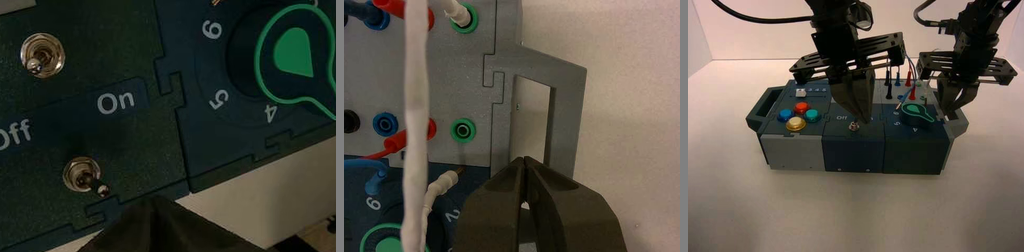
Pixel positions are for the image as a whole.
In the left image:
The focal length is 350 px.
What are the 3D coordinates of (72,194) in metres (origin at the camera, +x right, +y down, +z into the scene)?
(-0.043, 0.032, 0.155)

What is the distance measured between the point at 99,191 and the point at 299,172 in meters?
0.227

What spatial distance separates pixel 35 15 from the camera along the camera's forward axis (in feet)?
0.424

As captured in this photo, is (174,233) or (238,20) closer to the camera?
(174,233)

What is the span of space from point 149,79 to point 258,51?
0.046m

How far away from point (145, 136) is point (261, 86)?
5.4 centimetres

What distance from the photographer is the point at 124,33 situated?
0.145 meters

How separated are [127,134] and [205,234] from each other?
2.85 inches

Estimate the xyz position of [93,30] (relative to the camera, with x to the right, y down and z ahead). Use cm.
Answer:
(-3.0, -3.8, 14.0)

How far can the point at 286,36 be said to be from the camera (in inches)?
6.02

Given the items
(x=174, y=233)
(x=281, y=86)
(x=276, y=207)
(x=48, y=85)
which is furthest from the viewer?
(x=276, y=207)

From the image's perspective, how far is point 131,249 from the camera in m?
0.086

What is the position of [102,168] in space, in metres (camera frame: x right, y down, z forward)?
(-0.030, 0.020, 0.157)

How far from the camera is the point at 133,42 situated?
0.484ft

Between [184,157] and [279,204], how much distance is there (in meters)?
0.189

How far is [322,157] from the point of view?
0.330 m

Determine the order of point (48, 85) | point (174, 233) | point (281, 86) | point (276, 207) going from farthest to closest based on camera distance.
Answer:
point (276, 207)
point (281, 86)
point (48, 85)
point (174, 233)

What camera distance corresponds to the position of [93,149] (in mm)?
153

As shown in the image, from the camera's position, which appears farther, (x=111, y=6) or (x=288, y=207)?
(x=288, y=207)

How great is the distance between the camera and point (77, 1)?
0.134 m

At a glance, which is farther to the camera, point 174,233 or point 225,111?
point 225,111

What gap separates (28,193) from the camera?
0.479ft

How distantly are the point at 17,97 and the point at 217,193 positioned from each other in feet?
0.664
